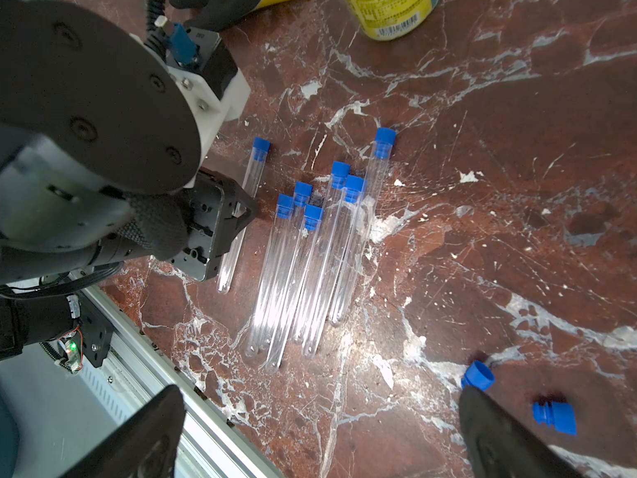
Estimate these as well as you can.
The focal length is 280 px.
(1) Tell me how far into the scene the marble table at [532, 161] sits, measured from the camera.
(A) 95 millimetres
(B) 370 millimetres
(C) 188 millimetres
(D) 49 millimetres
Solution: C
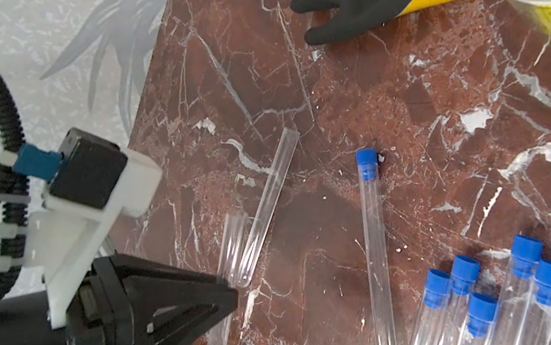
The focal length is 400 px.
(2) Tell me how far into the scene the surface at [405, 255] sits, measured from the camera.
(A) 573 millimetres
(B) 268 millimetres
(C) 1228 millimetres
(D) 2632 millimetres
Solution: B
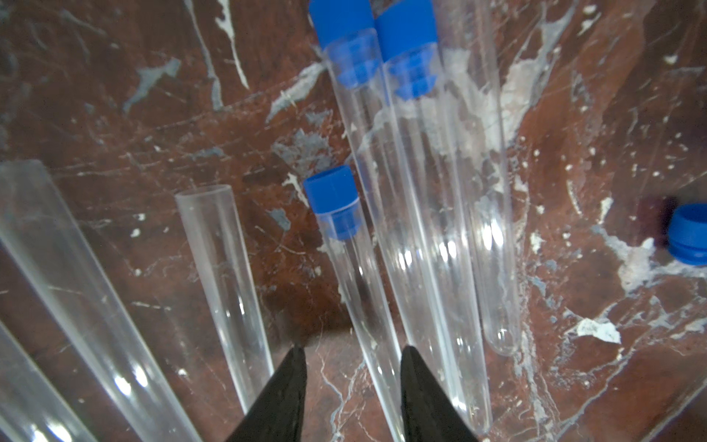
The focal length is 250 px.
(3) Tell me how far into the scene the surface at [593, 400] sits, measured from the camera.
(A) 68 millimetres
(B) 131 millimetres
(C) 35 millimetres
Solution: B
